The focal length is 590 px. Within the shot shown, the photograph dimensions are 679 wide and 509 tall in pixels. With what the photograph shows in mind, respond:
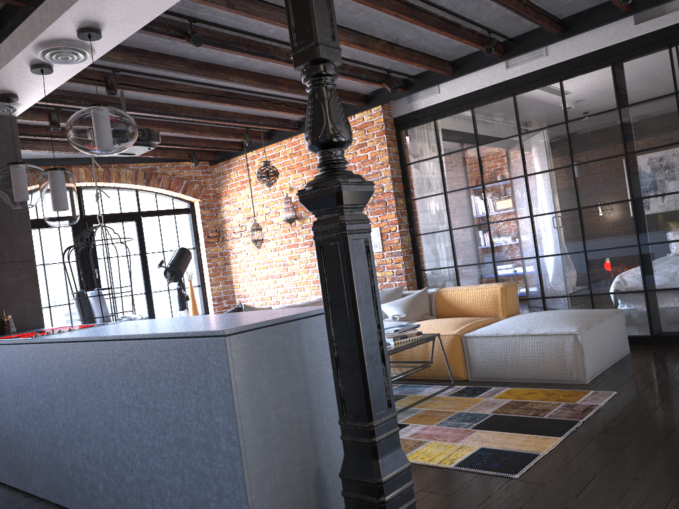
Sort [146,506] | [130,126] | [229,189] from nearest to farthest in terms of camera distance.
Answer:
[146,506] → [130,126] → [229,189]

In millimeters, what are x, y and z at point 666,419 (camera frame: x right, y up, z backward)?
(1646, -810, -2957)

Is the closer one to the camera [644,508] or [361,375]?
[361,375]

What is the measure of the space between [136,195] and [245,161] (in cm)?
154

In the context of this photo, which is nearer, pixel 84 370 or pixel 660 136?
pixel 84 370

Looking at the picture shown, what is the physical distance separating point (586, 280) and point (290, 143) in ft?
12.1

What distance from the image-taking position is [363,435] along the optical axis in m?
1.93

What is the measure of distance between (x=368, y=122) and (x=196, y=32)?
2736 millimetres

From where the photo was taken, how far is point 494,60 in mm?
5186

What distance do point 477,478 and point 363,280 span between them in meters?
1.17

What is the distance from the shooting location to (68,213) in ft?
11.3

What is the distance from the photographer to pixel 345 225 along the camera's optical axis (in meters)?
1.92

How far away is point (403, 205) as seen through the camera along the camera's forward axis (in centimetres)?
619

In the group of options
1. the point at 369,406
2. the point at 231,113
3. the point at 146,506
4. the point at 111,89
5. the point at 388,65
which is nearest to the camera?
the point at 369,406

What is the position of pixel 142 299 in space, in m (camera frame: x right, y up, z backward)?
(-14.46, -3.06, -43.26)

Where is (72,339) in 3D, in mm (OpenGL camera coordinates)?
(-1205, -367, -2654)

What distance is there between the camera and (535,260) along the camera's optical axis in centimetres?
536

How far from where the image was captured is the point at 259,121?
639 centimetres

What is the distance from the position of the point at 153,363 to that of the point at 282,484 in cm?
66

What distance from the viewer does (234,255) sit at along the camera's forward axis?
7.87 metres

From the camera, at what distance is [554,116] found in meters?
5.14

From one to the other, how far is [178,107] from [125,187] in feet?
7.94
